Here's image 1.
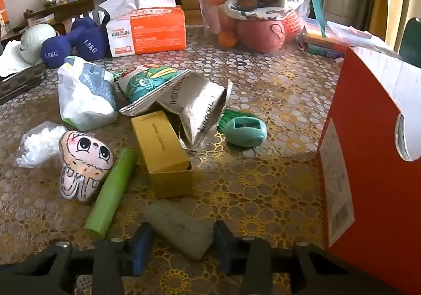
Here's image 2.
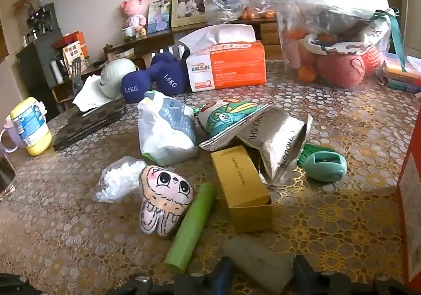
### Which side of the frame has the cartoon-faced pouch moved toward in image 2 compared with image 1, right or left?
Right.

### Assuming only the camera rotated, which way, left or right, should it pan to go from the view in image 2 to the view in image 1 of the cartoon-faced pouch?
Right.

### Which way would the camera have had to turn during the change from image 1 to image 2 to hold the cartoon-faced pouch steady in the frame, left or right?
Right.

